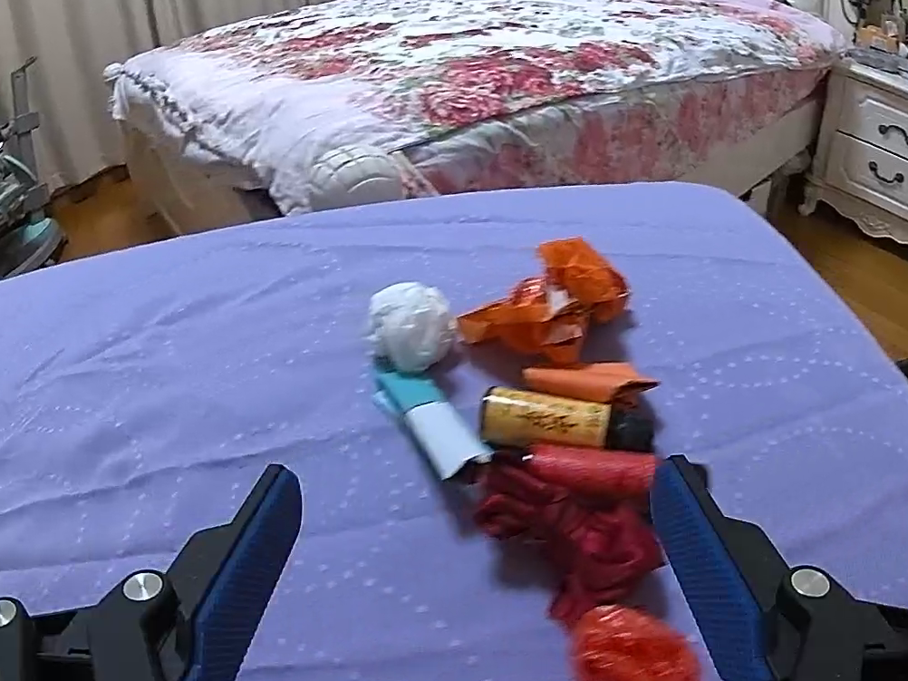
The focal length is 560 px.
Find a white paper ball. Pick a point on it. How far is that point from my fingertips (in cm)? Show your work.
Where the fingertips would meet: at (473, 473), depth ≈ 13.1 cm
White paper ball: at (413, 327), depth ≈ 24.8 cm
Forward = object depth - fingertip depth = 24.8 - 13.1 = 11.7 cm
Right of the fingertips ≈ -2.7 cm
Down from the fingertips ≈ -3.5 cm
Distance = √(forward² + right² + down²) = √(11.7² + (-2.7)² + (-3.5)²) = 12.5 cm
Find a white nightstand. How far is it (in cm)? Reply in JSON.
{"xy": [893, 146], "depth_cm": 125.0}
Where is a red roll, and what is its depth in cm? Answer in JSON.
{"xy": [594, 472], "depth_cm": 19.1}
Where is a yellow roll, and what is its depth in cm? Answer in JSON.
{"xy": [549, 418], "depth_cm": 21.4}
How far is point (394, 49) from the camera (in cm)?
86.6
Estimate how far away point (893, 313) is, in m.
1.22
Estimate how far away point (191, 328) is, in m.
0.30
